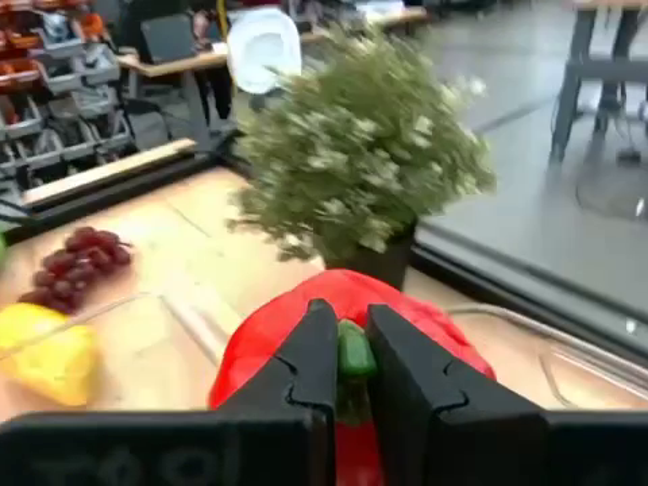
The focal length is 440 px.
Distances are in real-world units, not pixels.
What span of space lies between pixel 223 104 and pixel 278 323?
8.916 ft

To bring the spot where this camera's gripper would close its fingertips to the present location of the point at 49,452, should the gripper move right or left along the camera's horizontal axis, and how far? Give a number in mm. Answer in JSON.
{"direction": "left", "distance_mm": 28}

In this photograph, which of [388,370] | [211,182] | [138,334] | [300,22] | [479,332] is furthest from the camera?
[300,22]

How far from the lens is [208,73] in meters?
2.431

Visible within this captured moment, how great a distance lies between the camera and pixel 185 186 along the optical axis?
635 millimetres

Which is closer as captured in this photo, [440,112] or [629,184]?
[440,112]

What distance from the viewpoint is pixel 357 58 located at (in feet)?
0.851

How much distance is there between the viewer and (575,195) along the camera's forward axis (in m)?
2.128

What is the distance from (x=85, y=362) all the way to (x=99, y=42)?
2005 mm

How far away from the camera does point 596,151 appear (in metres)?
2.480

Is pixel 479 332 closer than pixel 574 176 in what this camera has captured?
Yes

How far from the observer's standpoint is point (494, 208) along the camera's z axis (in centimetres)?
210.0

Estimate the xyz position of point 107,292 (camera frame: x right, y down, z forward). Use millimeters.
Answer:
(-223, 51, 438)

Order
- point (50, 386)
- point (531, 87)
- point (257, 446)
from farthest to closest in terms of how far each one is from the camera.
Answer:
point (531, 87) > point (50, 386) > point (257, 446)

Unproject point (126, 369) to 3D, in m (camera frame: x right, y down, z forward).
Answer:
(-0.162, 0.103, 0.348)

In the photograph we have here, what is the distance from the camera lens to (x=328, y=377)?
0.067 m

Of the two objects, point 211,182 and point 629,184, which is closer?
point 211,182

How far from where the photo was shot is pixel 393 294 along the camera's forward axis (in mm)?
115

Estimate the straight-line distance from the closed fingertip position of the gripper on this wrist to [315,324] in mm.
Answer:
21

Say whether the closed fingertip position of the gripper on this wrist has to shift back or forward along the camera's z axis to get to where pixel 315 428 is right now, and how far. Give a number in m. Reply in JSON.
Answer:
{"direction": "back", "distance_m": 0.074}

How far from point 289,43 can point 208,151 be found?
1683mm

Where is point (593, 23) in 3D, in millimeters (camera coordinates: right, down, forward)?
(1284, -1048, 2143)

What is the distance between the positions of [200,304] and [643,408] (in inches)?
13.65

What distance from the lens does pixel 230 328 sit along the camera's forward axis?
1.244 feet

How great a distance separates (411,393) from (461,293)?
1.113ft

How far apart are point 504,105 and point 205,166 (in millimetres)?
2917

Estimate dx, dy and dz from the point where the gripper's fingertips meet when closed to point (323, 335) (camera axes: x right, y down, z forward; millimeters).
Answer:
(-6, -2, -26)
